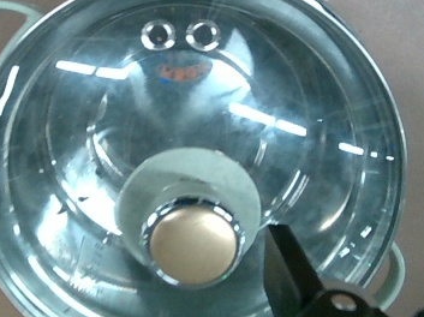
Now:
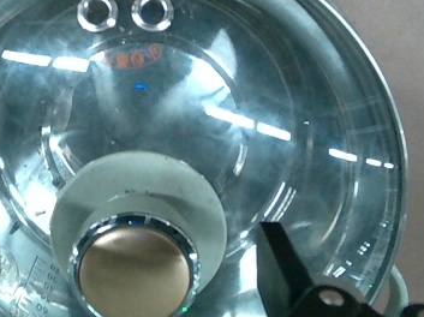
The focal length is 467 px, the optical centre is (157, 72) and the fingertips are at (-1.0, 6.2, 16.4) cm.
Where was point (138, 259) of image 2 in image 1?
[195, 232]
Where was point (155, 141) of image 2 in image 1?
[196, 138]
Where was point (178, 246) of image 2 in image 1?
[226, 221]
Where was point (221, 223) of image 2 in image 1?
[256, 205]
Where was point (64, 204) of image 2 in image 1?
[130, 190]
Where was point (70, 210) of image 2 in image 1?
[135, 195]
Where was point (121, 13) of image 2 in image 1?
[178, 36]
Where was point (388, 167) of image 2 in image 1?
[390, 159]
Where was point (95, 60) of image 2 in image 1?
[135, 69]
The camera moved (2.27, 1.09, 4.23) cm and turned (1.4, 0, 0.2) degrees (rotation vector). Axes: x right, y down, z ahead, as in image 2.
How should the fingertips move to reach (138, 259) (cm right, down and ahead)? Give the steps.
In image 1: (195, 232)
Lens distortion: small
With the camera's turn undone = (195, 232) rotated by (-1.4, 0, -0.2) degrees = (196, 245)
Parallax in x = 196 - 138 = 58 px
Pixels from centre = 196 - 157 = 39 px
Depth = (focal length * move right - pixels from centre * move ahead) / parallax = (467 * 2.27 - 39 * 4.23) / 58 = (1060.09 - 164.97) / 58 = 895.12 / 58 = 15.4 cm
Right of the camera = (x - centre x) * depth / focal length = (138 - 157) * 15.4 / 467 = -0.6 cm
Down from the camera = (y - centre y) * depth / focal length = (259 - 72) * 15.4 / 467 = 6.2 cm
From the fingertips = (right, down, depth) - fingertips = (-0.6, 6.2, 15.4) - (-1.0, 6.2, 16.4) = (0.4, 0.0, -1.0) cm
Would the fingertips close on that exact spot? yes
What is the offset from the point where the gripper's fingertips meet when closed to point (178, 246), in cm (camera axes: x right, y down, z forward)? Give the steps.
In image 1: (226, 221)
Lens distortion: small
With the camera's turn undone = (226, 221) rotated by (-1.4, 0, -0.2) degrees = (227, 233)
Parallax in x = 227 - 178 = 49 px
Pixels from centre = 227 - 157 = 70 px
Depth = (focal length * move right - pixels from centre * move ahead) / parallax = (467 * 2.27 - 70 * 4.23) / 49 = (1060.09 - 296.1) / 49 = 763.99 / 49 = 15.6 cm
Right of the camera = (x - centre x) * depth / focal length = (178 - 157) * 15.6 / 467 = 0.7 cm
Down from the camera = (y - centre y) * depth / focal length = (246 - 72) * 15.6 / 467 = 5.8 cm
From the fingertips = (right, down, depth) - fingertips = (0.7, 5.8, 15.6) - (-1.0, 6.2, 16.4) = (1.7, -0.4, -0.8) cm
Would the fingertips close on that exact spot? yes
